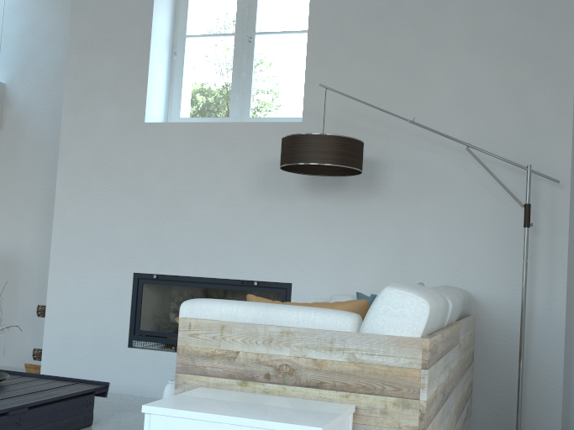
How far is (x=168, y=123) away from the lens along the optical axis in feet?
16.5

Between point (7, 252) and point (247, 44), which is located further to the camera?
point (7, 252)

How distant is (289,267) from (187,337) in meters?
2.31

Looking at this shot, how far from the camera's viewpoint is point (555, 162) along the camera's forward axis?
4246 millimetres

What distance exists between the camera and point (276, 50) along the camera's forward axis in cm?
517

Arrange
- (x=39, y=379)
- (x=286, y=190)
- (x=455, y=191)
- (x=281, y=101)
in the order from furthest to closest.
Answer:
(x=281, y=101) → (x=286, y=190) → (x=455, y=191) → (x=39, y=379)

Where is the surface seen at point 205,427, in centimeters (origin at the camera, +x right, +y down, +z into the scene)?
(-21, 55, 193)

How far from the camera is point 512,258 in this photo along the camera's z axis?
4.27 metres

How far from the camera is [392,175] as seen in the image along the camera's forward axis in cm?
452

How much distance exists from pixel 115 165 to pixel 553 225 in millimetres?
2857

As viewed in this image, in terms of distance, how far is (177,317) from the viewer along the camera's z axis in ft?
16.0

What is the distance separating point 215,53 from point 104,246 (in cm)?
157

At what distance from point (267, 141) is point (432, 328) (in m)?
2.57

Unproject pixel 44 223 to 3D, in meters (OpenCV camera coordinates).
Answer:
(-1.91, 0.07, 5.87)

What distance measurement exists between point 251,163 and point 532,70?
1.79 meters

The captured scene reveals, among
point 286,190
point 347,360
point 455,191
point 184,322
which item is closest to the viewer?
point 347,360

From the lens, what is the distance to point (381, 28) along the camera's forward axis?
15.2ft

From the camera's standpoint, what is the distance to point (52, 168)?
232 inches

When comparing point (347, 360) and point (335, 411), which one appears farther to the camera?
point (347, 360)

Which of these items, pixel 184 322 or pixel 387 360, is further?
pixel 184 322

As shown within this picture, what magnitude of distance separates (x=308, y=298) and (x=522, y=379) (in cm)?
134

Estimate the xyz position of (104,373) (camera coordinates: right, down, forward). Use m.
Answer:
(-1.22, 1.06, 4.99)

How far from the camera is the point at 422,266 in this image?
442cm
